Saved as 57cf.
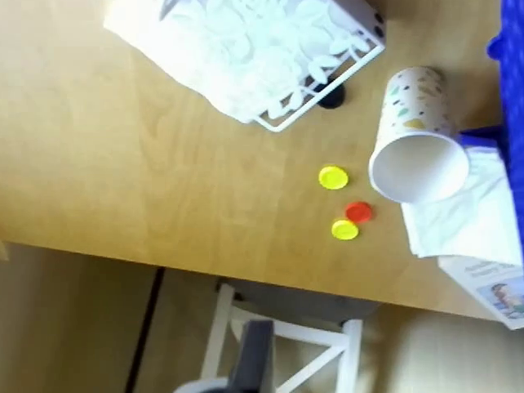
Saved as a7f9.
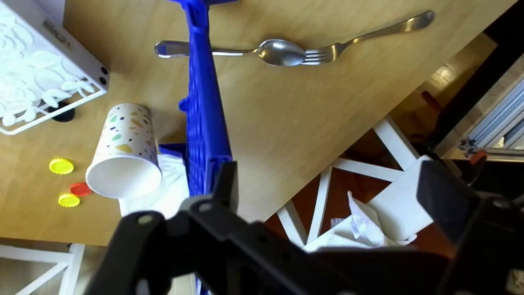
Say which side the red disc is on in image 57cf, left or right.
right
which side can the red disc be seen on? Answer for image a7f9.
left
